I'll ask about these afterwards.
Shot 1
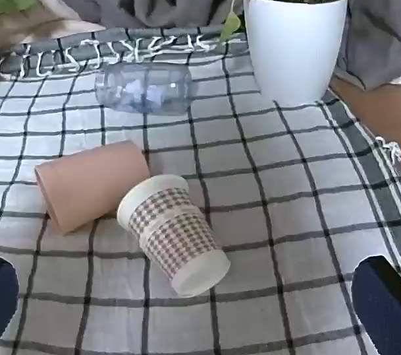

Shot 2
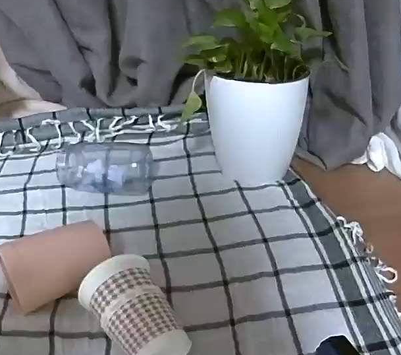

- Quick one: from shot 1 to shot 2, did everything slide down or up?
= down
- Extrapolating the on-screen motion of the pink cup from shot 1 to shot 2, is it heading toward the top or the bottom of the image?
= the bottom
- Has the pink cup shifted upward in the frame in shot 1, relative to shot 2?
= yes
